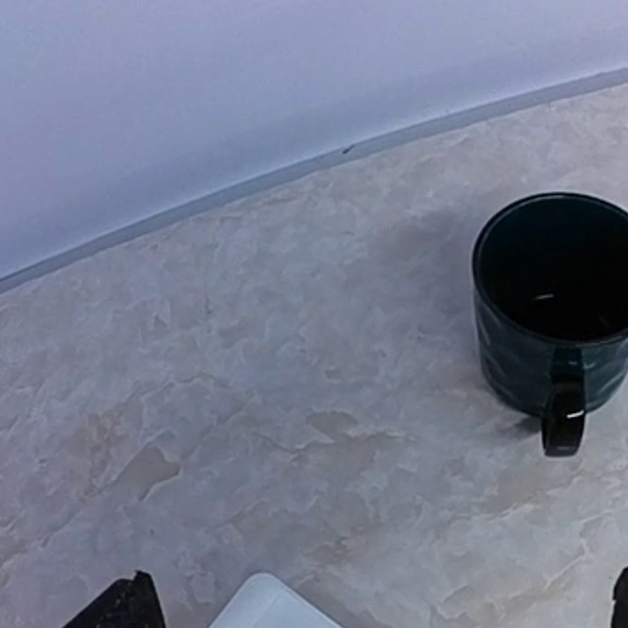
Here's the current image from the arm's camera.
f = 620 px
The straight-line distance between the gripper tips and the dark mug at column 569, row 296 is 26.9 centimetres.
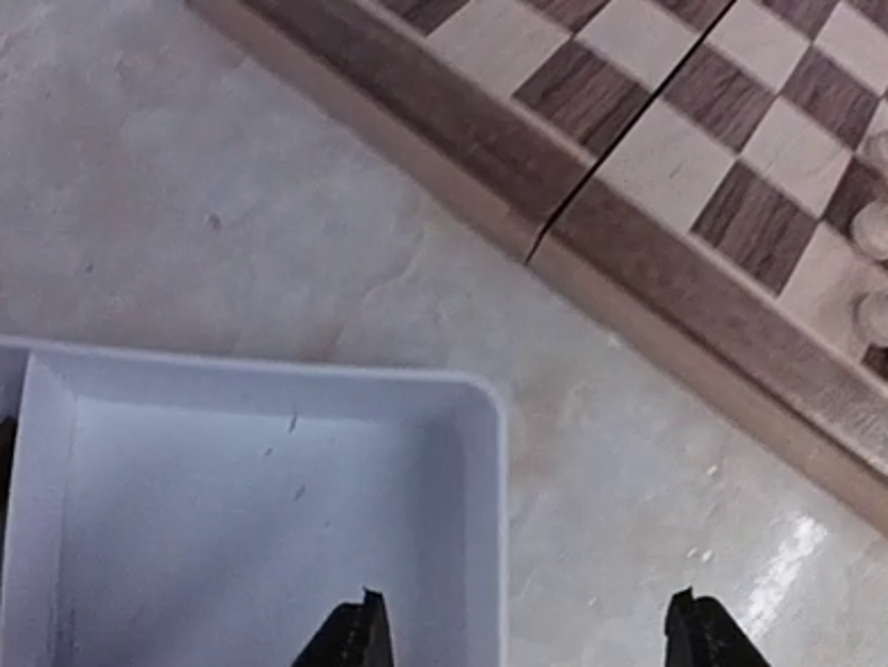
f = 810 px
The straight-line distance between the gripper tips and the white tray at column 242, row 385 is 9.5 centimetres.
